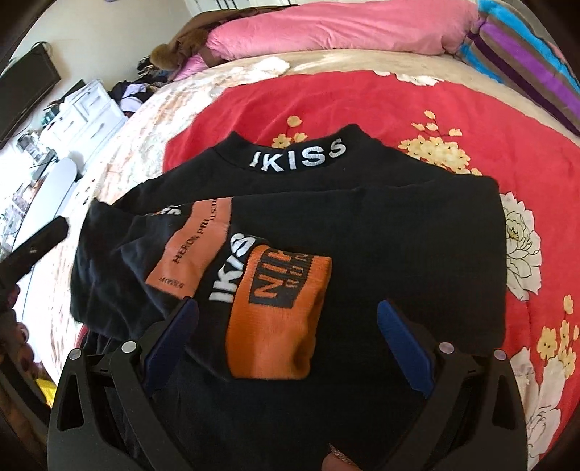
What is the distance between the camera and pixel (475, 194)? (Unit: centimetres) About 13.8 centimetres.
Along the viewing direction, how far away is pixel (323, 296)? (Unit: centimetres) About 12.7 centimetres.
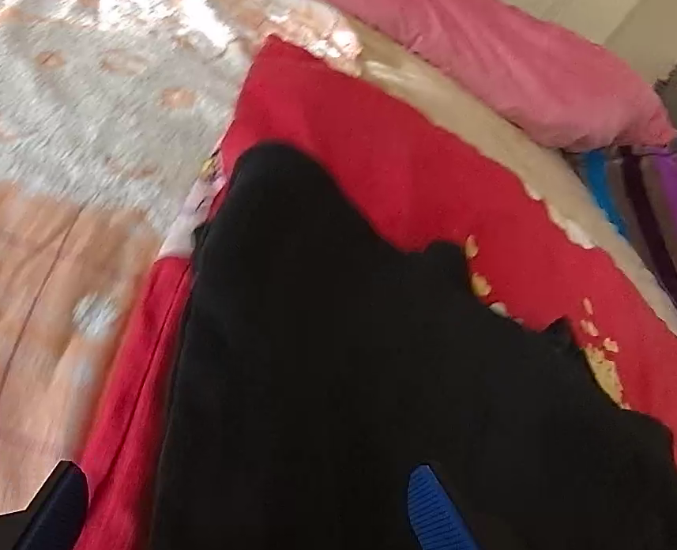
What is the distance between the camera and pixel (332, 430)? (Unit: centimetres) About 14.7 centimetres.
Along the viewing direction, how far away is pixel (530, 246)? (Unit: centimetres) About 41.9 centimetres.
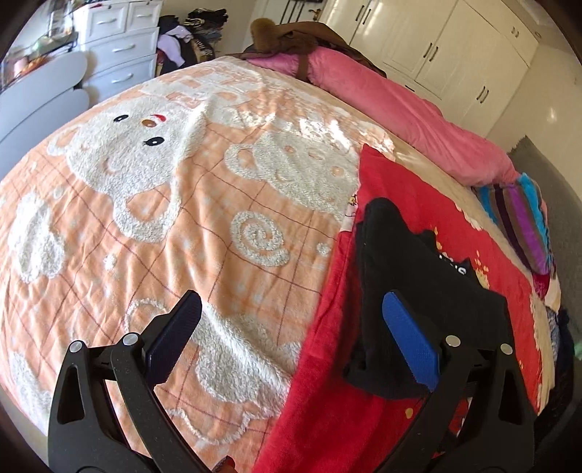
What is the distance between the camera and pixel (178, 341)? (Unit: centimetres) About 8.0 centimetres.
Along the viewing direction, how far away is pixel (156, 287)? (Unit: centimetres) About 17.4 centimetres.
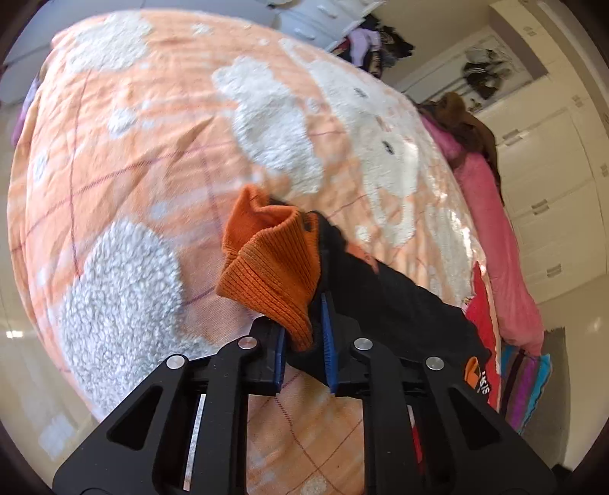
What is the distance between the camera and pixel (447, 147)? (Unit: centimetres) About 78.8 centimetres.
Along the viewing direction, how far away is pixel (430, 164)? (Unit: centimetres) About 50.6 centimetres.
